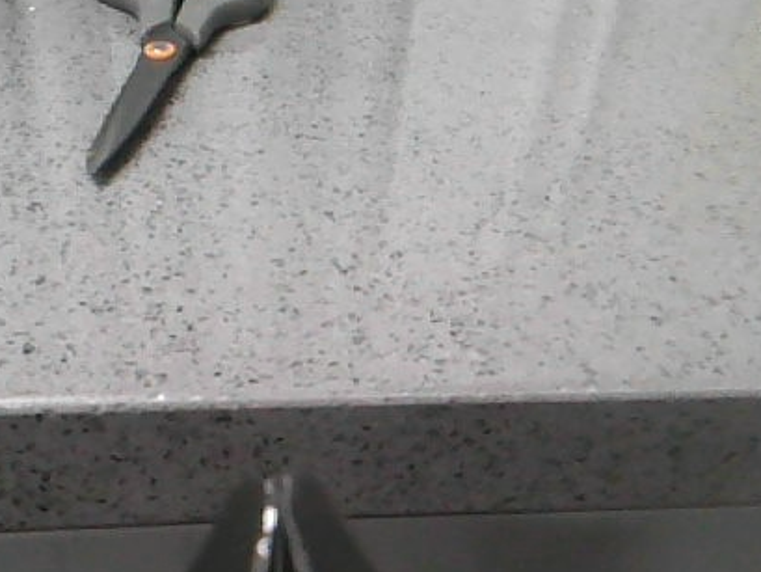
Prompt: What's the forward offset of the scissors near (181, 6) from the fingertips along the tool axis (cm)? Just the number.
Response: 28.6

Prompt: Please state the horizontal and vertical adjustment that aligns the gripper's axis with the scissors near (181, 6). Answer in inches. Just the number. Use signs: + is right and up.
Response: -1.4, 2.0

